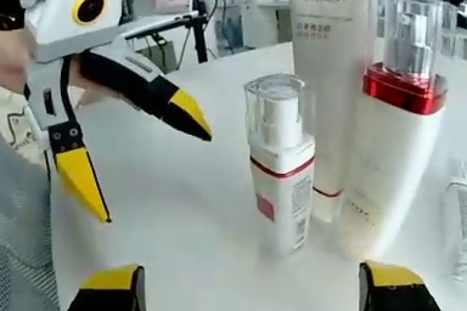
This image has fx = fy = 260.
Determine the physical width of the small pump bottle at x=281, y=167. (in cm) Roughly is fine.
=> 3cm
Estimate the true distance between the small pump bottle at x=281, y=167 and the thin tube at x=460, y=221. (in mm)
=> 150mm
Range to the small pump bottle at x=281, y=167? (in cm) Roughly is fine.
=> 12cm
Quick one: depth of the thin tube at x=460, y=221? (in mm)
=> 141mm
